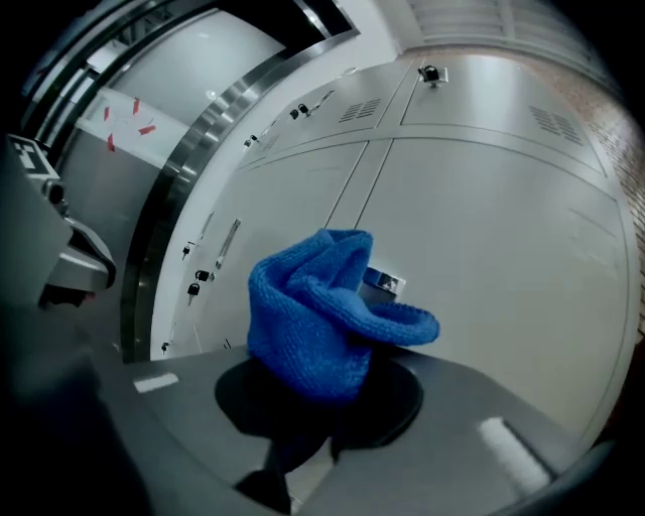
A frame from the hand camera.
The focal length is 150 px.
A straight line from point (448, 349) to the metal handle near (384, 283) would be 5.9 centimeters long.
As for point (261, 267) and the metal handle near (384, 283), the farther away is the metal handle near (384, 283).
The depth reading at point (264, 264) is 6.7 centimeters.
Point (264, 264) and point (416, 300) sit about 9.2 centimeters from each other.
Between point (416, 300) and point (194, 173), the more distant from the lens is point (194, 173).
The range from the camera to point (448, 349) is 6.6 centimeters.
